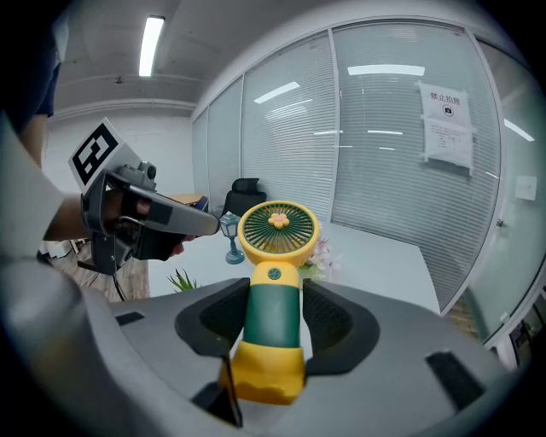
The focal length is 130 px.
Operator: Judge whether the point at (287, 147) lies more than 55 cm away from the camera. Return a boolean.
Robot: True
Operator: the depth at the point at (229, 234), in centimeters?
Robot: Roughly 41.3 cm
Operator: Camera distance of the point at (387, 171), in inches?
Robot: Roughly 23.1 in
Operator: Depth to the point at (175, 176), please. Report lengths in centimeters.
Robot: Roughly 256.1 cm
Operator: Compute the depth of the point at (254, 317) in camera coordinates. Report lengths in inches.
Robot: Roughly 2.9 in
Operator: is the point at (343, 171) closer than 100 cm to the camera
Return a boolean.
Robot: True
